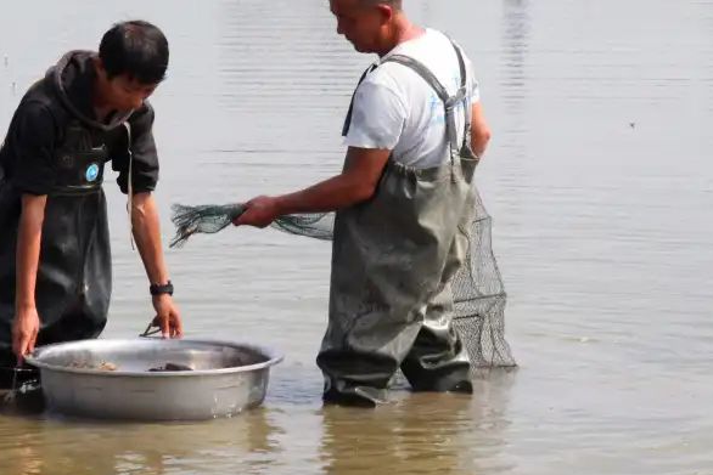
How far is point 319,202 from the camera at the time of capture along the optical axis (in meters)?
5.96

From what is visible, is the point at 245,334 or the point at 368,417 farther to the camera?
the point at 245,334

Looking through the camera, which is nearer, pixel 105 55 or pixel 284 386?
pixel 105 55

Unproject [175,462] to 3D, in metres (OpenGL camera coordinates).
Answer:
(-0.55, -0.69, -6.00)

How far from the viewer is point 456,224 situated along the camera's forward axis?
617 cm

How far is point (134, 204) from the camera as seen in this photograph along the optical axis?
6.17 metres

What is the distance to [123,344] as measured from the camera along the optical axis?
21.0 feet

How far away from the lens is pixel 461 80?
6.07 metres

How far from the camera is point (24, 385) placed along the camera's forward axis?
6.48 metres

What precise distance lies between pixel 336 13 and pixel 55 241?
112 centimetres

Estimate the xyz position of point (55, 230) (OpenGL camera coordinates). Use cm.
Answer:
(-93, 2, -605)

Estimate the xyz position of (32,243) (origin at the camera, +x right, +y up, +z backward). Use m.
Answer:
(-0.97, -0.02, -5.84)

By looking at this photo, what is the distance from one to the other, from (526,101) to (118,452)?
8.68 metres

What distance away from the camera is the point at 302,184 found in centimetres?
1094

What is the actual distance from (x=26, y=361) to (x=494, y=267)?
1.78m

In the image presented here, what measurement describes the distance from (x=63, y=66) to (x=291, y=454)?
4.57ft

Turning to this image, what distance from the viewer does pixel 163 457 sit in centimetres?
604

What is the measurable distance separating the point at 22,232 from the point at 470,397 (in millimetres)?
1775

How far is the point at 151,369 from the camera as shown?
20.7ft

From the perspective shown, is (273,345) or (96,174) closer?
(96,174)

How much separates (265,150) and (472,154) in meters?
5.63
